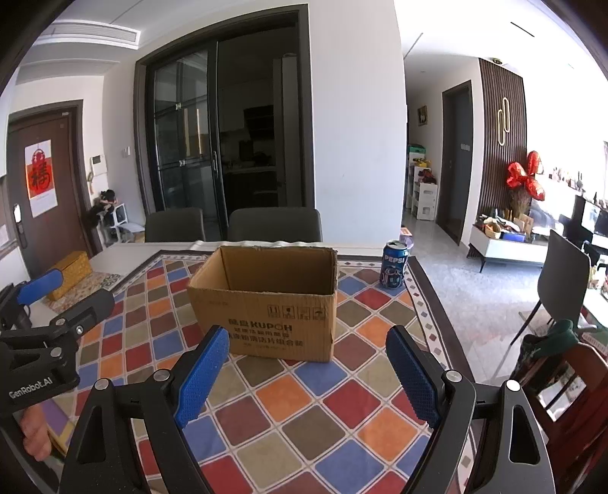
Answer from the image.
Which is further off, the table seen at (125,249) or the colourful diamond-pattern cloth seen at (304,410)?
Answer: table
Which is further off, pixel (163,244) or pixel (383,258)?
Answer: pixel (163,244)
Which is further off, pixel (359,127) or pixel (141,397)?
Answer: pixel (359,127)
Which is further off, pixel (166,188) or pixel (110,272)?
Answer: pixel (166,188)
